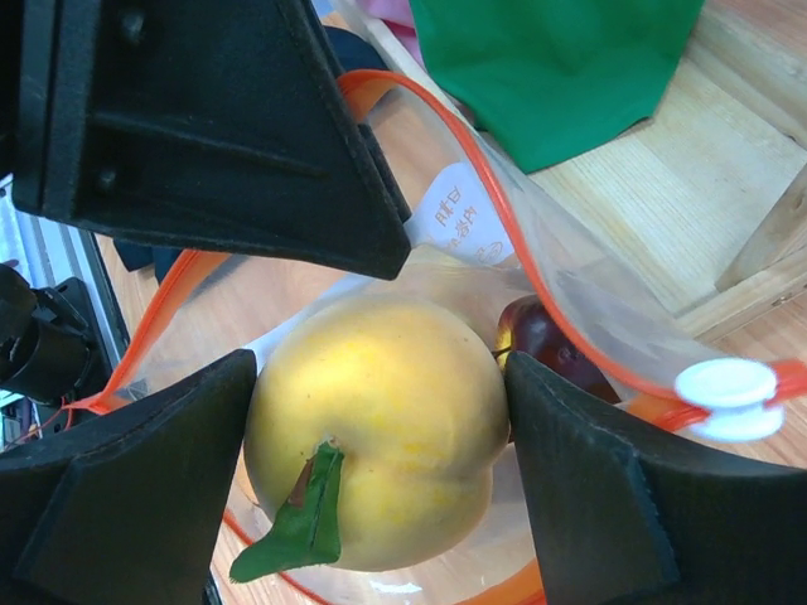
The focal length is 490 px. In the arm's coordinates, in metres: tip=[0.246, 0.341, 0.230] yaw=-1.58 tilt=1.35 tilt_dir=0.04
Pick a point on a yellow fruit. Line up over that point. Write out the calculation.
Yellow fruit: at (387, 377)
Where the gripper would land: (378, 363)
Gap right in the picture: about 0.009 m
Gap up in the picture: about -0.014 m
Picture right, in the arm's axes = (cos(yaw), sin(yaw)) = (cos(-1.58), sin(-1.58)) = (-0.009, -1.000)
Picture up, in the arm's axes = (-sin(yaw), cos(yaw)) = (1.000, -0.009)
Move = gap right * picture right + gap up * picture up = 0.009 * (-0.009, -1.000) + (-0.014) * (1.000, -0.009) = (-0.014, -0.009) m
Goal = tip + move = (0.246, 0.341) + (-0.014, -0.009) = (0.232, 0.332) m
Distance to move = sqrt((-0.014)^2 + (-0.009)^2) = 0.017 m
Lined up to begin with (within 0.02 m)? 0.017 < 0.02, so yes
